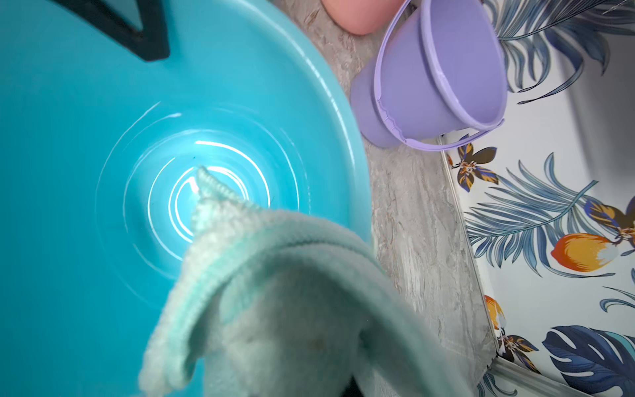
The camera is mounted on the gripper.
The z-distance from the camera to the point at 380,154 is 46.7 cm.
The point at 505,272 appears at a camera distance of 56.7 cm.
As the crow flies, the point at 541,89 to the point at 505,272 is 40.4 cm.
The distance between the lens and the point at 551,367 is 53.8 cm.
